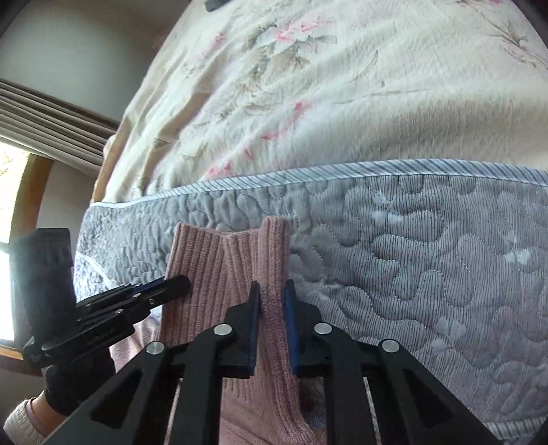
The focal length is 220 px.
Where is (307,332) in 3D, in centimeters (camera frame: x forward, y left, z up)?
(7.8, -1.3, -4.3)

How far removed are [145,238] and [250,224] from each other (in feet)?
0.537

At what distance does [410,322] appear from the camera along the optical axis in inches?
3.89

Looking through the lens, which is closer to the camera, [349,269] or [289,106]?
[349,269]

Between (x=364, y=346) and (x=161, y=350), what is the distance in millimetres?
76

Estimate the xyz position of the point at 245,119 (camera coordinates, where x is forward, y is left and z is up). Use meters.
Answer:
(0.196, 0.027, 0.100)

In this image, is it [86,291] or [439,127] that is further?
[86,291]

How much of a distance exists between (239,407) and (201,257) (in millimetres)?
137

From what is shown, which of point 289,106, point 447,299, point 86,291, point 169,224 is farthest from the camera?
point 86,291

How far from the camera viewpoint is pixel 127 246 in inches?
10.78

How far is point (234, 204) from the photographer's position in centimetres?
19.6

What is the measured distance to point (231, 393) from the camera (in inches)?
5.66

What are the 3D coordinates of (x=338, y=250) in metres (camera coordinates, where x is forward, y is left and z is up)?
(0.139, -0.042, -0.018)

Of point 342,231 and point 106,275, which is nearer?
point 342,231

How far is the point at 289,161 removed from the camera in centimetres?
16.2

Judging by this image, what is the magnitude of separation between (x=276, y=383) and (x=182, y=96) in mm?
411

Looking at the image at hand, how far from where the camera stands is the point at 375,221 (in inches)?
5.04

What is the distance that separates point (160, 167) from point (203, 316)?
0.231m

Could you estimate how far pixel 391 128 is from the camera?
0.383ft

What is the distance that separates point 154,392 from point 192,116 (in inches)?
13.43

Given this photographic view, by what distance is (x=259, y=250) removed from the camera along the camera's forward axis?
12.9 centimetres

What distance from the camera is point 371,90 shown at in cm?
13.2

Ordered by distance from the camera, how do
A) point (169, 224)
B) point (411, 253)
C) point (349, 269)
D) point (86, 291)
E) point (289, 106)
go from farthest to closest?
1. point (86, 291)
2. point (169, 224)
3. point (289, 106)
4. point (349, 269)
5. point (411, 253)
